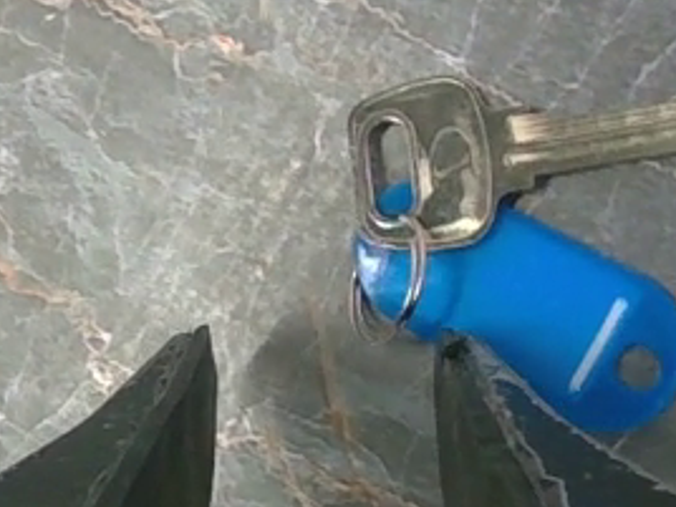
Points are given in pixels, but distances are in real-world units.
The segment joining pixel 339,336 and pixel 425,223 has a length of 0.9 in.
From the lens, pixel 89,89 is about 6.8 in away.
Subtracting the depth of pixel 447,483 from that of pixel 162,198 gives 1.6 in.
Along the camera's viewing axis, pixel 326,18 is 6.3 in out.
